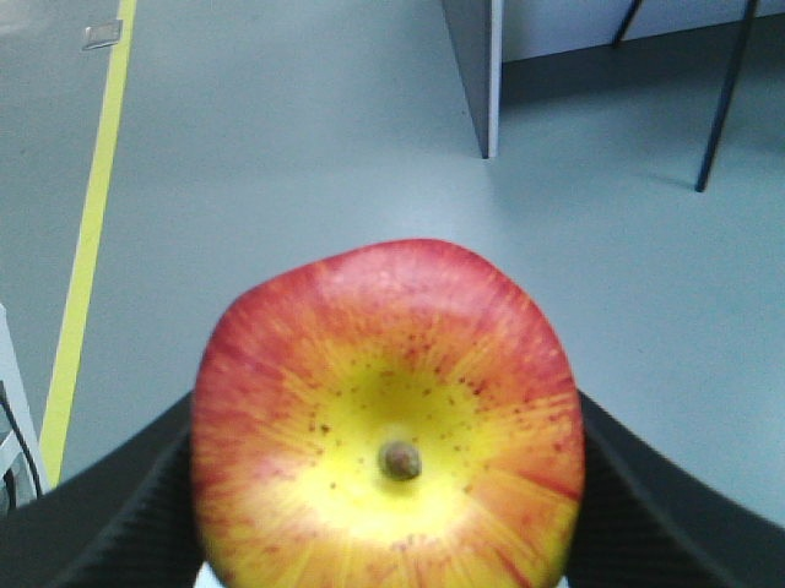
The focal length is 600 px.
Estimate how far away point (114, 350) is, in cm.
136.4
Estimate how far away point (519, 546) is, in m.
0.093
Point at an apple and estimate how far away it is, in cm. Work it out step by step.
Position in the image: (388, 429)
Edge pixels: (193, 413), (579, 413)
Apparent span = 579 - 193 = 386 px
Actual span ~ 6.4 cm
Distance from the camera = focal length * actual span / apparent span = 600 * 6.4 / 386 = 9.9 cm
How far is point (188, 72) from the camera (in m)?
1.808
